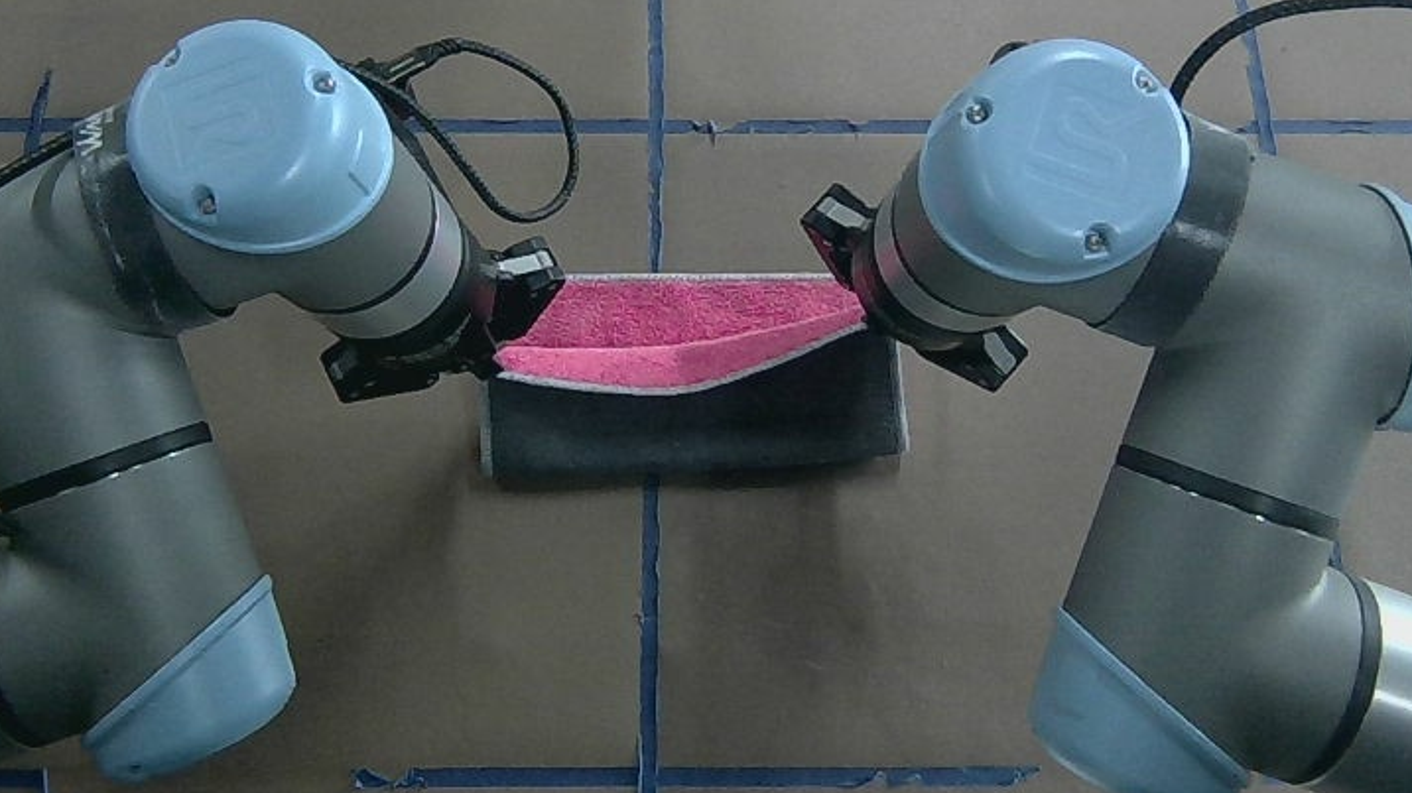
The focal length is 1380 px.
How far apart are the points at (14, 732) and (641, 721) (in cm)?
37.1
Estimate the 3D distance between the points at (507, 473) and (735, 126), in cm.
26.8
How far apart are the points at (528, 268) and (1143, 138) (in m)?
0.334
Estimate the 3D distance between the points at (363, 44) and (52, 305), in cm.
48.2
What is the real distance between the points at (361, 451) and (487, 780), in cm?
20.4
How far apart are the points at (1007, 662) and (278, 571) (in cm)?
42.1
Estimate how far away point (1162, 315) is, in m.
0.458
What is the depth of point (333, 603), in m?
0.790
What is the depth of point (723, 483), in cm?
81.7
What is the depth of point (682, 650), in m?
0.782
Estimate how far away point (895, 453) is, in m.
0.818
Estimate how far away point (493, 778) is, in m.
0.756
